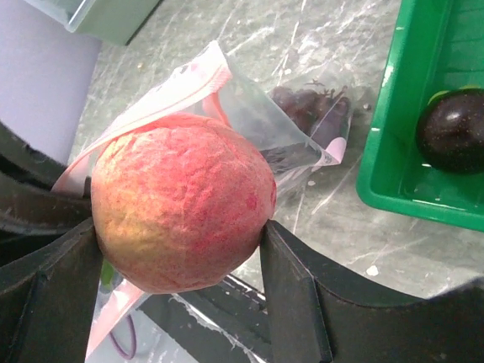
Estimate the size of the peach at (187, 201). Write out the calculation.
Real size ≈ 6.8 cm
Edges: (98, 240), (269, 167)
Size in the image = √((269 − 98)² + (240 − 167)²) = 186 px
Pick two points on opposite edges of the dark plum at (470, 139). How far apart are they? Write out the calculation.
Real size ≈ 6.1 cm
Edges: (470, 88), (470, 173)
Size in the image = 173 − 88 = 85 px
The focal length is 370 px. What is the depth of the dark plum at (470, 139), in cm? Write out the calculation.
Depth = focal length × real size ÷ size in the image = 370 × 6.1 ÷ 85 = 26.6 cm
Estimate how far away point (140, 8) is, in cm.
65.7
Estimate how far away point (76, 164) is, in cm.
15.1
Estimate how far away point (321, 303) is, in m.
0.07
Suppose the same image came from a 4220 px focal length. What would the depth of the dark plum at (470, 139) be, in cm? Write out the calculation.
Depth = focal length × real size ÷ size in the image = 4220 × 6.1 ÷ 85 = 302.8 cm
